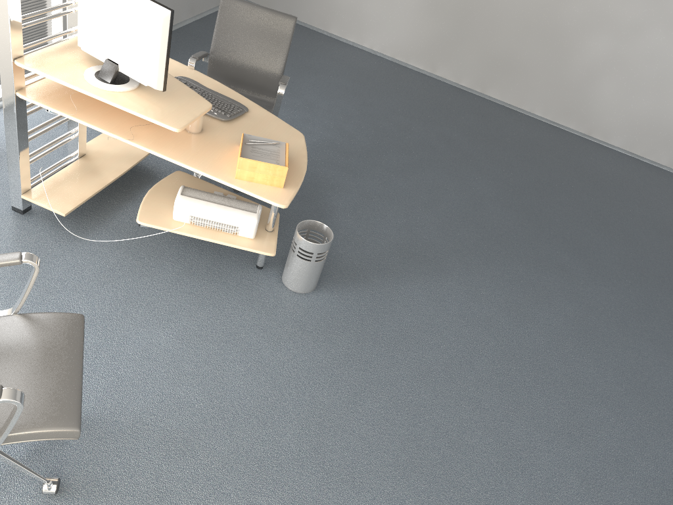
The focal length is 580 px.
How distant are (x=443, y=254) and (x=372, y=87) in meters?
2.58

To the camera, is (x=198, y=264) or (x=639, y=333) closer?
(x=198, y=264)

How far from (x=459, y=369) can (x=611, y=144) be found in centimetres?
448

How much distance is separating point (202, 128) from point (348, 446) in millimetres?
1695

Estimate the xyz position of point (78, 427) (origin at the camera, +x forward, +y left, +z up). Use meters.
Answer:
(1.78, 0.79, -0.53)

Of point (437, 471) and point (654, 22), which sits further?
point (654, 22)

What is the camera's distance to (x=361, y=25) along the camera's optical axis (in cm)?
660

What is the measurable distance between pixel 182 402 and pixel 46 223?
1354 mm

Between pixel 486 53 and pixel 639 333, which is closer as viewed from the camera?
pixel 639 333

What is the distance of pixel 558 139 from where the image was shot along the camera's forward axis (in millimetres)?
6245

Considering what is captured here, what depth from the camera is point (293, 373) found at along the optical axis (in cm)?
285

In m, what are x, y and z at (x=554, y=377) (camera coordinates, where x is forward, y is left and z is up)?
(3.35, -1.25, -0.72)

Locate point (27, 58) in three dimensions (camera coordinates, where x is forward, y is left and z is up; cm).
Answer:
(267, 142, 89)

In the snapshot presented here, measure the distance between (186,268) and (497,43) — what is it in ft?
15.2

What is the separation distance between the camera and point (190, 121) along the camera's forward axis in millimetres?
2646

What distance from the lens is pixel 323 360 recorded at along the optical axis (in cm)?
296

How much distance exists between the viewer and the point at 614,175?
5.92 m

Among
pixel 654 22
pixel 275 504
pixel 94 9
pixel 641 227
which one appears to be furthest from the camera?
pixel 654 22

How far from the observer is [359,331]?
320 centimetres

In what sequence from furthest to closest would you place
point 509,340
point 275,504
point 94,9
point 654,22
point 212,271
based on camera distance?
1. point 654,22
2. point 509,340
3. point 212,271
4. point 94,9
5. point 275,504

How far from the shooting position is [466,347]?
3.34 meters

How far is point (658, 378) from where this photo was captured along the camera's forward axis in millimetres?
3603

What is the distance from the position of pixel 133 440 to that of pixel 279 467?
0.61 metres
